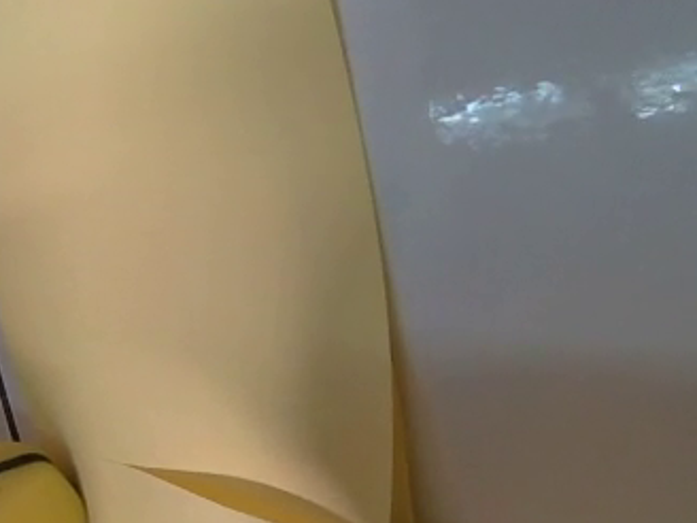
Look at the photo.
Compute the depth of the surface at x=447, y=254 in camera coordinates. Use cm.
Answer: 8.2 cm
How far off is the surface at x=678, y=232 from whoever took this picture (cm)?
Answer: 6.8 cm
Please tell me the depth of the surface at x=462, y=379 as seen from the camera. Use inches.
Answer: 3.4 in
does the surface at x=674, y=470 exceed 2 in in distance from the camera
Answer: Yes
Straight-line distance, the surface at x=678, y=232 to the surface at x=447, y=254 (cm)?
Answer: 2.2 cm
